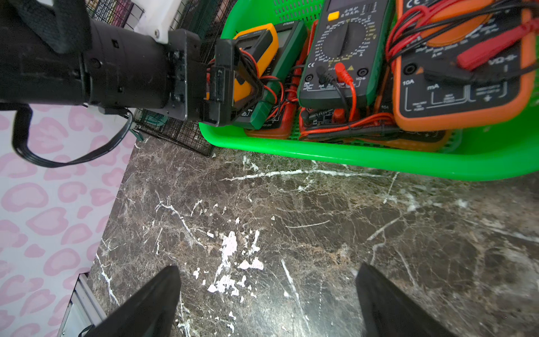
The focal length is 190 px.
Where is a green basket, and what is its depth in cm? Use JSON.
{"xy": [481, 156], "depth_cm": 13.1}
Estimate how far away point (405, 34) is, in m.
0.16
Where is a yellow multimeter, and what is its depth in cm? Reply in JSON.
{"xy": [257, 40], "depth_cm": 24.9}
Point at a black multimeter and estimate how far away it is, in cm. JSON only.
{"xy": [352, 29], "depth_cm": 20.6}
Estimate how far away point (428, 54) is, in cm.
15.6
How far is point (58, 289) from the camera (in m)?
0.55
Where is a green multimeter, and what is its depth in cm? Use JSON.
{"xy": [290, 31], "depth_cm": 28.4}
